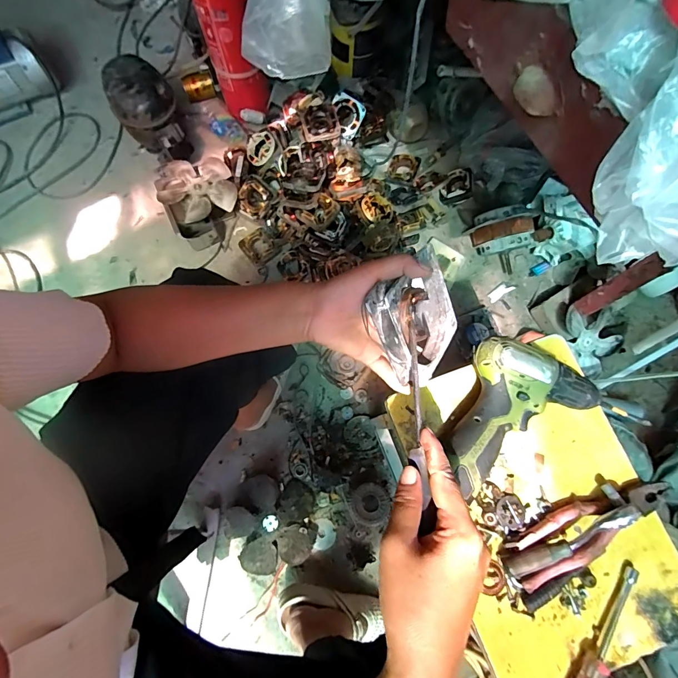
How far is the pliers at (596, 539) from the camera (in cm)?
39.8
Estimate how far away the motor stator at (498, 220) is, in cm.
90.9
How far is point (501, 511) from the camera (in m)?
0.409
